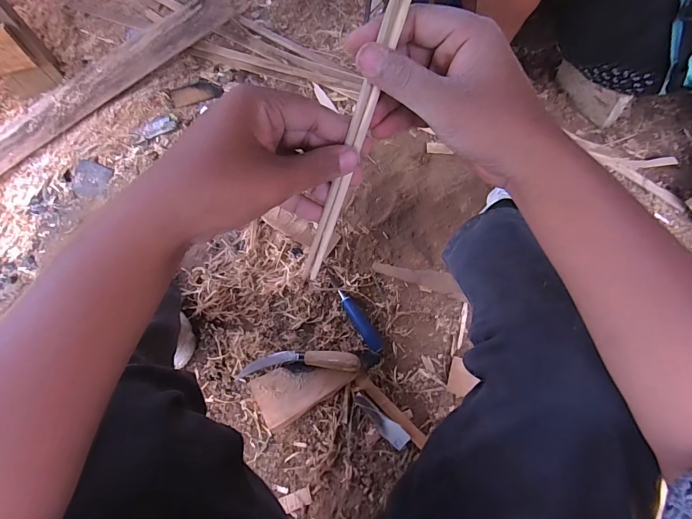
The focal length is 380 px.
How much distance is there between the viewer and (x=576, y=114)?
0.86 meters

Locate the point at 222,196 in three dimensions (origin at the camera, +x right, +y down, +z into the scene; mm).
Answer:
(-68, -35, 210)

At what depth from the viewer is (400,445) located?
2.013 ft

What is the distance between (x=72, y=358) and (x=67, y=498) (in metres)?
0.09

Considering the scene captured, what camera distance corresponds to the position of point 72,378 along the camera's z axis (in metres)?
0.20

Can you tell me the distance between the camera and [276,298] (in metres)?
0.71

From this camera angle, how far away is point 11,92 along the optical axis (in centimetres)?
92.0

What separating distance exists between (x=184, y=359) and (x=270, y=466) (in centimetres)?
22.3

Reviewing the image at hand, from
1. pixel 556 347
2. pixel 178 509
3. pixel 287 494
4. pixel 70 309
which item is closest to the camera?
pixel 70 309

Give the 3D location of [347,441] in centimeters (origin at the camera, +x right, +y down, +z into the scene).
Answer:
(0.2, 28.4, 61.6)

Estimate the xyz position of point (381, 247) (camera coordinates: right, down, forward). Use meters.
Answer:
(0.072, -0.026, 0.765)

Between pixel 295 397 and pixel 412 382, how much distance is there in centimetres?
19.7

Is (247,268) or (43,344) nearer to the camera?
(43,344)

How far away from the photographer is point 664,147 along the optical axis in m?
0.85

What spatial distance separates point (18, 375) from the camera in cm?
19.5

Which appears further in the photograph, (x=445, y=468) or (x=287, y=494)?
(x=287, y=494)

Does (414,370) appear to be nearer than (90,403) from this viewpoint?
No

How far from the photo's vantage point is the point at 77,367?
202mm

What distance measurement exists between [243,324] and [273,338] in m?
0.06

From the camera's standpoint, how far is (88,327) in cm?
20.1

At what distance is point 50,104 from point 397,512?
1129mm

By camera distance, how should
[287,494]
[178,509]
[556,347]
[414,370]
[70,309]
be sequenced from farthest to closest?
[414,370] → [287,494] → [178,509] → [556,347] → [70,309]

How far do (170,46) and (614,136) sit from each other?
104.8 centimetres
